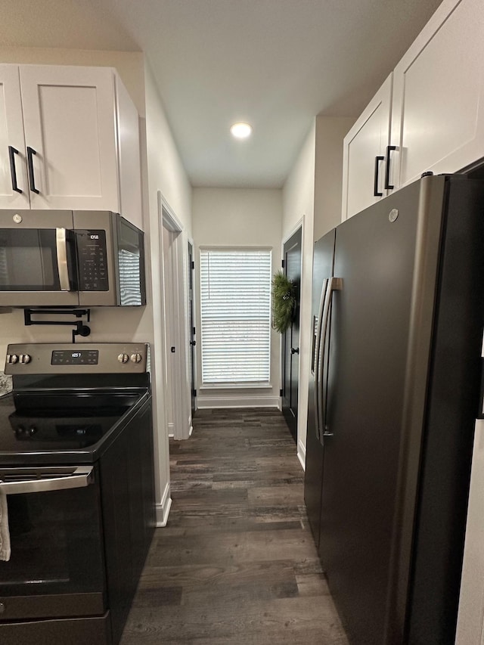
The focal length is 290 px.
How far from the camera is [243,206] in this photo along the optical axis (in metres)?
3.53

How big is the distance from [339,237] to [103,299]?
115 cm

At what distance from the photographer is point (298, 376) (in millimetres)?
2777

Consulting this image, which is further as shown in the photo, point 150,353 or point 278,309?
point 278,309

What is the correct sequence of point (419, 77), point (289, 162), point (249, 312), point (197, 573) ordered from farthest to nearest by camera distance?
point (249, 312)
point (289, 162)
point (197, 573)
point (419, 77)

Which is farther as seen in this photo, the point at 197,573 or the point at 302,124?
the point at 302,124

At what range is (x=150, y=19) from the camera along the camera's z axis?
4.47 feet

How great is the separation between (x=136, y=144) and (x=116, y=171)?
1.15 feet

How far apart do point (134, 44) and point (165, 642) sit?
9.59 ft

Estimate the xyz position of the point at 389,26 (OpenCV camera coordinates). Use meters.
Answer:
(0.73, -1.46, 1.41)

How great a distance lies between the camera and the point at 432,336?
0.81m

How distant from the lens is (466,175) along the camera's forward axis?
2.64ft

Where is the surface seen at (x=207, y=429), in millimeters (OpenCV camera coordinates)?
(-389, 1205, 3227)

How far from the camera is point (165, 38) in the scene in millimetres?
1472

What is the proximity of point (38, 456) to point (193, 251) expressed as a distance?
113 inches

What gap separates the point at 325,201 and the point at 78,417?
215 cm

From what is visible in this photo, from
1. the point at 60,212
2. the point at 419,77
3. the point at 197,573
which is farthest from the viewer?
the point at 197,573

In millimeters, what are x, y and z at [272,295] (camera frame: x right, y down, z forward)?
(347, -308, 3232)

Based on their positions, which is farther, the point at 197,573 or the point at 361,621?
the point at 197,573

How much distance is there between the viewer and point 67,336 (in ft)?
5.54

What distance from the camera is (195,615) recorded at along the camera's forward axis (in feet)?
4.53

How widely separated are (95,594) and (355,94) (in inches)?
119

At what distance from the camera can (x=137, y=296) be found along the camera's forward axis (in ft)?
5.20
